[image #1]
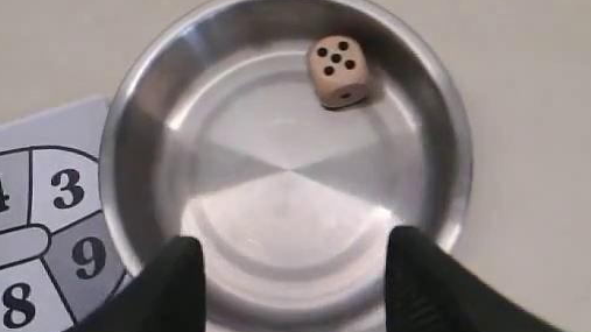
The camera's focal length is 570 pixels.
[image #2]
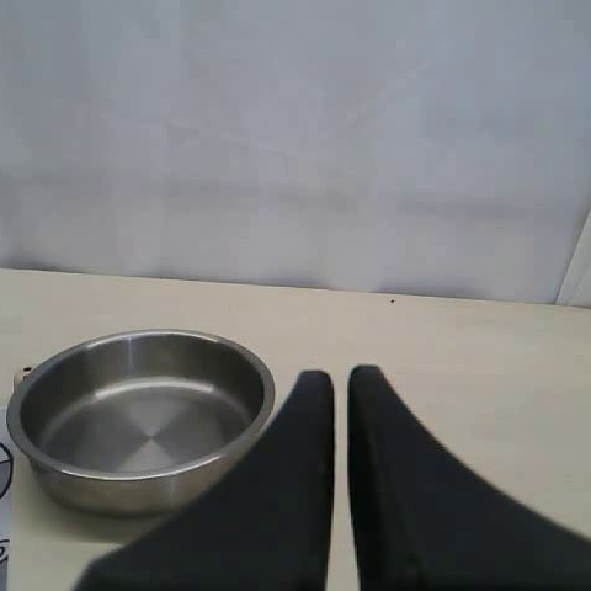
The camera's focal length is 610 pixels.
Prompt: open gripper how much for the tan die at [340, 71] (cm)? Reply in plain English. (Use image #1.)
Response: The tan die at [340, 71] has a width of 3.0 centimetres.

